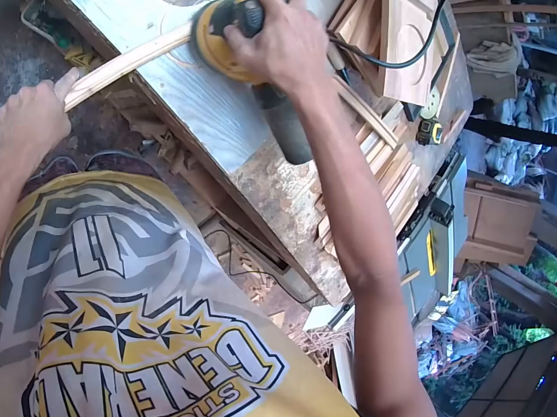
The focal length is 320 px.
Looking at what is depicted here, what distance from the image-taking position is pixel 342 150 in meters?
0.318

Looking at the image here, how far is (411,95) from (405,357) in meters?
0.443

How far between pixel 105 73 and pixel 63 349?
1.062ft

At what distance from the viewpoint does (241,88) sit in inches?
18.48

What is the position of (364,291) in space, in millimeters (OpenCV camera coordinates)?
(101, 93, 346)

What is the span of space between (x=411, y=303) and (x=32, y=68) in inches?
68.49

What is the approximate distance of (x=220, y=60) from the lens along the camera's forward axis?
377 mm

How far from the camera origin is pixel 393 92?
483 millimetres

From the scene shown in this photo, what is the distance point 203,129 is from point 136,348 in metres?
0.333

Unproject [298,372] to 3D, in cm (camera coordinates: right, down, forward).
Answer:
(2.2, 13.8, 24.3)

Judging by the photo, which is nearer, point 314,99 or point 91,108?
point 314,99

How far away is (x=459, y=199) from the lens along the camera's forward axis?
115.7 centimetres

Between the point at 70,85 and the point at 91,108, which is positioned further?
the point at 91,108

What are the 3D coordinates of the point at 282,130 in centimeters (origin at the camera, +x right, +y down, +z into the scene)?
(0.8, -11.0, 44.4)

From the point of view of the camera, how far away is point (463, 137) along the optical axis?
141.45 inches

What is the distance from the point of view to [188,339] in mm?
252

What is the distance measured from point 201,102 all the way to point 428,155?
0.764m

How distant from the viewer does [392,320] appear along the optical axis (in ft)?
0.955

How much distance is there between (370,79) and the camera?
1.791 feet

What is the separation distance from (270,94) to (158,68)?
15.9 cm
